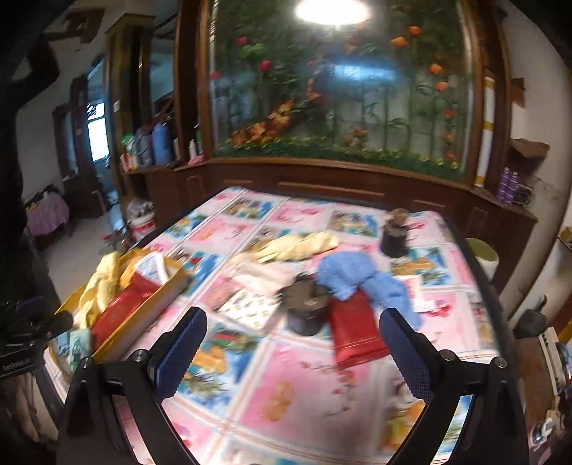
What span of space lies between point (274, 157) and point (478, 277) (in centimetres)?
123.2

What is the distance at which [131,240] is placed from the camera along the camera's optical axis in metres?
1.75

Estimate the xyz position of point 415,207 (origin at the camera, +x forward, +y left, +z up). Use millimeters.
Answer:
(1156, -745, 228)

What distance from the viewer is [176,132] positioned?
1.36 metres

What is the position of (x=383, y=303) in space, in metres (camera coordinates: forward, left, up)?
(0.293, -0.134, -0.084)

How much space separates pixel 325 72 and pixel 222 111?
29.00 inches

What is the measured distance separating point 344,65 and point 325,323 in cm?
130.6

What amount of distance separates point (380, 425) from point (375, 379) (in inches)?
2.44

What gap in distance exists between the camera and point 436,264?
0.37 metres

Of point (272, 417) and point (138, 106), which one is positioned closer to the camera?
point (272, 417)

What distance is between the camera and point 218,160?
136.9cm

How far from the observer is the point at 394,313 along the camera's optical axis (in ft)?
0.32

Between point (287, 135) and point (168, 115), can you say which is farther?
point (168, 115)

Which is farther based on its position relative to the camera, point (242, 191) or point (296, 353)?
point (242, 191)

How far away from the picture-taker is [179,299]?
0.32 metres

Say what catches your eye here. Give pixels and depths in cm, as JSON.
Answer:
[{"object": "yellow cloth", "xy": [300, 246], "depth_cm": 39.2}, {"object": "blue cloth", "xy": [350, 279], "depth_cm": 29.8}, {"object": "pink picture-patterned cover", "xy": [286, 393], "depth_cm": 20.6}, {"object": "patterned cloth", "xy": [250, 307], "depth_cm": 28.6}, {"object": "small red packet", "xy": [353, 332], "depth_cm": 25.3}, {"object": "dark bottle", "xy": [395, 235], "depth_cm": 38.7}]

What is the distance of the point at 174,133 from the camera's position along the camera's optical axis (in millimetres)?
1386

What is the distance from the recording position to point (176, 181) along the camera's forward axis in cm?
137.6
